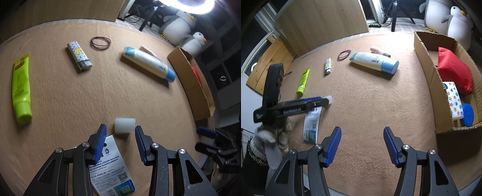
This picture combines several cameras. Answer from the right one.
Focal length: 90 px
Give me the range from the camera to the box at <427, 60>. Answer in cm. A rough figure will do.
Approximately 14 cm.
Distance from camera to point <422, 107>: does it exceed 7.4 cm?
yes
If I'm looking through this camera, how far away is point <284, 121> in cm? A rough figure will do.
About 14 cm.
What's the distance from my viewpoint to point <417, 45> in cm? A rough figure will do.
Its depth is about 18 cm.
